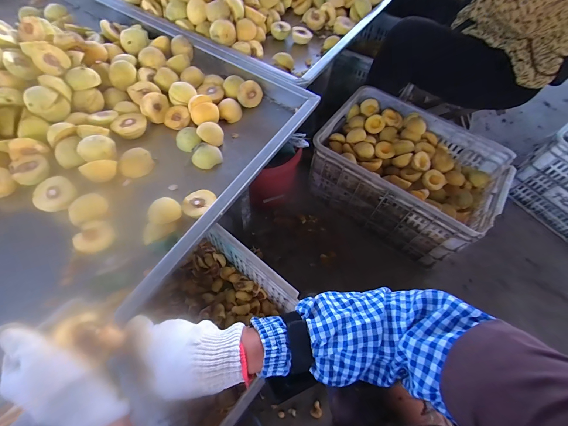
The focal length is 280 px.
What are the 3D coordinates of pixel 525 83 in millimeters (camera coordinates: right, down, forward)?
(774, -416, 885)

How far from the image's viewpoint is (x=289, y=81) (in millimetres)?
654

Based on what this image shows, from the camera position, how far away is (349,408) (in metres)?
0.420

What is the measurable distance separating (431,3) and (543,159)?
0.772 m

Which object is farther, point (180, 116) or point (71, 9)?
point (71, 9)

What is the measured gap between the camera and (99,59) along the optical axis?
2.064 ft

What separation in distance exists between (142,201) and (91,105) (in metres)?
0.278

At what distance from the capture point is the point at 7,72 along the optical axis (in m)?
0.559

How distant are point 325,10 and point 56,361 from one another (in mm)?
1015

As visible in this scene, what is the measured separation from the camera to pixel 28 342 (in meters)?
0.249

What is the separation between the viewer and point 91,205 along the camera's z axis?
1.603ft

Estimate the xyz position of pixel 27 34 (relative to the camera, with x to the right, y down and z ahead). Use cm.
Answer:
(-55.7, -38.7, 59.9)

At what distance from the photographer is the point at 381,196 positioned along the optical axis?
0.820 m

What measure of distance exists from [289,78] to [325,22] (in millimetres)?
357

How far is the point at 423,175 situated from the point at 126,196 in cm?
82.1

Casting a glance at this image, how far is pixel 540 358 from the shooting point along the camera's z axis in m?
0.208

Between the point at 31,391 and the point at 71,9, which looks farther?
the point at 71,9

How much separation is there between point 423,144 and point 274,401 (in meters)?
0.872

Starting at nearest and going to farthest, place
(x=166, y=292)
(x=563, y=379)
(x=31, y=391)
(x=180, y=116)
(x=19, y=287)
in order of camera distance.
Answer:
(x=563, y=379) → (x=31, y=391) → (x=166, y=292) → (x=19, y=287) → (x=180, y=116)

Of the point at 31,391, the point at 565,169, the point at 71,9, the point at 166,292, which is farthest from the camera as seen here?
the point at 565,169

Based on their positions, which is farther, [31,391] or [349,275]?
[349,275]

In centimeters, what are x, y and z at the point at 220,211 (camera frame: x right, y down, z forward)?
(-10.9, -0.2, 47.6)

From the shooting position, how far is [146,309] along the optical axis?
0.382 metres
